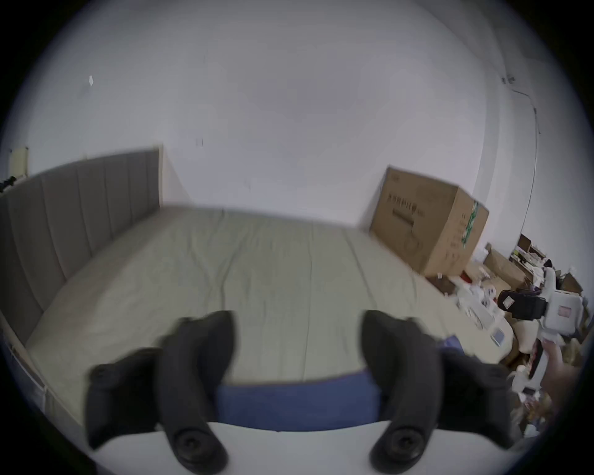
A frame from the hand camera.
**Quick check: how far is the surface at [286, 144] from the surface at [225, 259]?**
75.3 centimetres

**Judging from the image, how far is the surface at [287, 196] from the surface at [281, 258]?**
54.2 centimetres

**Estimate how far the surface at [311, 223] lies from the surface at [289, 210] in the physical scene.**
16.3 centimetres

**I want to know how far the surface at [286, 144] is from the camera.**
95.0 centimetres

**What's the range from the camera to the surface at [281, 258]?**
67.5 centimetres

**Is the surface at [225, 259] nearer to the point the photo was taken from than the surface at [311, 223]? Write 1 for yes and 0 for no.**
1

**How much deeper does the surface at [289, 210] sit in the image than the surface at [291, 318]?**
71.5 centimetres

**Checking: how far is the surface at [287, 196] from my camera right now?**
109.7 centimetres

